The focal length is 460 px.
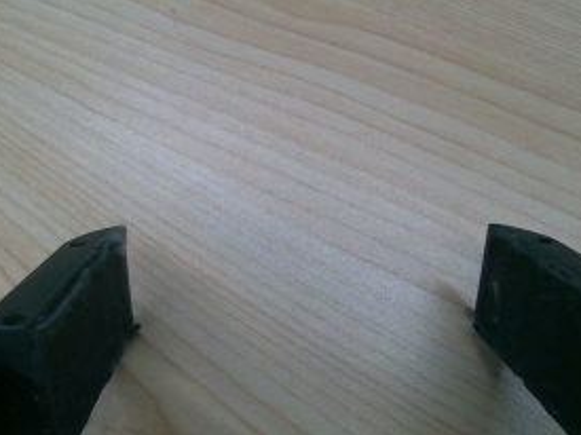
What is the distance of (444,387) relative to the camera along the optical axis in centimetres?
12.5

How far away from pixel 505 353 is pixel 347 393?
0.05m

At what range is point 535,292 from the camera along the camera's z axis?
0.270ft

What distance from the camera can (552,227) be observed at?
0.15 metres

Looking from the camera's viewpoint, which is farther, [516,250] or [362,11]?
[362,11]

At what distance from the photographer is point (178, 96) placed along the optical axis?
162 mm

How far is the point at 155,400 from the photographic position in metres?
0.12

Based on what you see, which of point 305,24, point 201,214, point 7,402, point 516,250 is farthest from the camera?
point 305,24

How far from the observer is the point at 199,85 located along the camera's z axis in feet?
0.54

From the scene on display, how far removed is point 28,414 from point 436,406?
99mm

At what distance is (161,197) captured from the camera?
0.14 metres

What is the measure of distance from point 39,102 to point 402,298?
0.459 ft

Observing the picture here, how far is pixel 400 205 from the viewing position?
148mm

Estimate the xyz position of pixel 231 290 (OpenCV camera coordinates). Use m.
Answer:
(-0.017, 0.021, 0.134)

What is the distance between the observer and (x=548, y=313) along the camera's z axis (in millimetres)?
79

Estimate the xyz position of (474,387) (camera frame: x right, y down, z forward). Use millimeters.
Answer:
(49, 46, 126)

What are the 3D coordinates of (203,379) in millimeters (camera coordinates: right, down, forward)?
(-24, 44, 123)

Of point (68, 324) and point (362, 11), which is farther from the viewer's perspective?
point (362, 11)

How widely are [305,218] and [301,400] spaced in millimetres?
53

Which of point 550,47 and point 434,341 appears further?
point 550,47

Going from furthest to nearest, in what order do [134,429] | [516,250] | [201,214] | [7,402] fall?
1. [201,214]
2. [134,429]
3. [516,250]
4. [7,402]

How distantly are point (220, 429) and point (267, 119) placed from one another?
9.9 centimetres

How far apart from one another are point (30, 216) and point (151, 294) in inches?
1.88
